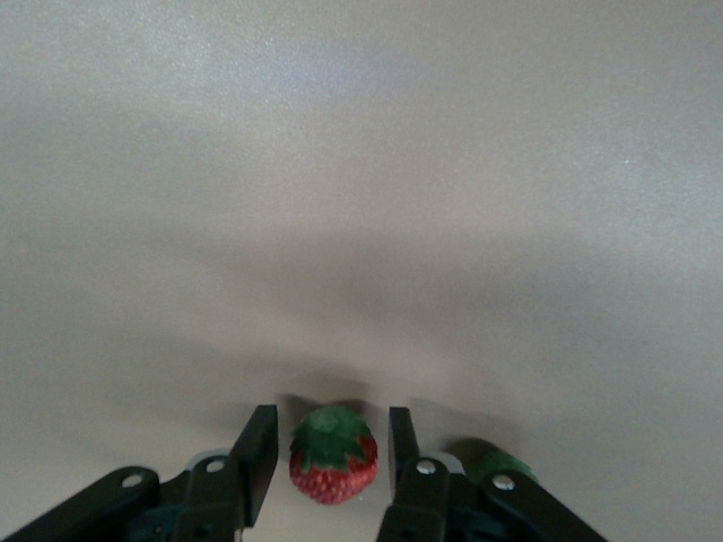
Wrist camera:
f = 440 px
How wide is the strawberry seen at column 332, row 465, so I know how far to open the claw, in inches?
~1.2 inches
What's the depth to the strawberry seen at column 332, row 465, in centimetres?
~14.5 centimetres
